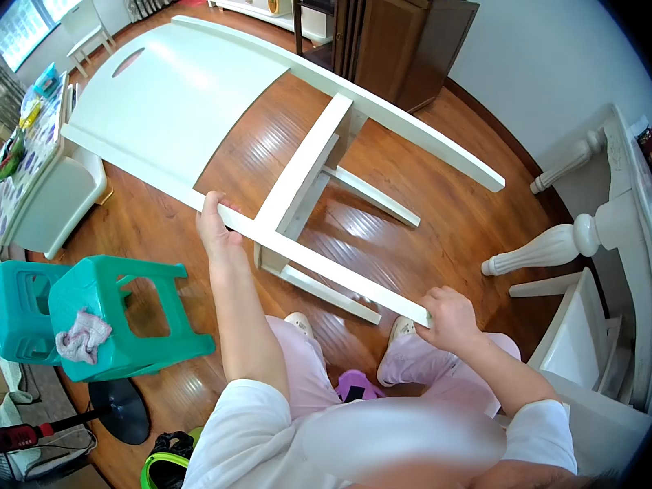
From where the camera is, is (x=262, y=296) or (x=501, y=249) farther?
(x=501, y=249)

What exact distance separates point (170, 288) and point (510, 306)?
1.332 meters

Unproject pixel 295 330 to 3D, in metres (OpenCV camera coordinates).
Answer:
(-0.053, 0.153, 0.424)

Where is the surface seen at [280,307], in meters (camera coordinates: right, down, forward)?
(-0.146, 0.206, 0.790)

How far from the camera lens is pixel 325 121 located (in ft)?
1.448

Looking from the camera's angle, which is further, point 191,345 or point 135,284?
point 135,284

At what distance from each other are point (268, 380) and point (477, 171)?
0.579 meters

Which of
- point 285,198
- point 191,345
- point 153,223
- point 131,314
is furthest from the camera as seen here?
point 153,223

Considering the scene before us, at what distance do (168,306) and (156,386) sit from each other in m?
0.414

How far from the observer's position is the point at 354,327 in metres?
0.804

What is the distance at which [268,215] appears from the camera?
1.271 ft

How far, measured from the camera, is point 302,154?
41.7cm

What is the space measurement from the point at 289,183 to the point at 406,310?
28.1cm

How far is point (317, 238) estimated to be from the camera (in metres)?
0.875

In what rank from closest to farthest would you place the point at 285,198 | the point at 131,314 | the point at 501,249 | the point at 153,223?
the point at 285,198, the point at 131,314, the point at 153,223, the point at 501,249

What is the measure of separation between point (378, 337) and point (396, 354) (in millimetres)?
105

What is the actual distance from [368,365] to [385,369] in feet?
0.299

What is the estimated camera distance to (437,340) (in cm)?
35.1

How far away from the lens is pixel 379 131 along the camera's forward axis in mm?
964

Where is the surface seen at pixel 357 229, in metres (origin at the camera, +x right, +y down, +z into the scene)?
(0.114, -0.053, 0.894)

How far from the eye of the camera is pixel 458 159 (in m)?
0.482

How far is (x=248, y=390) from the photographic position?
0.254 metres
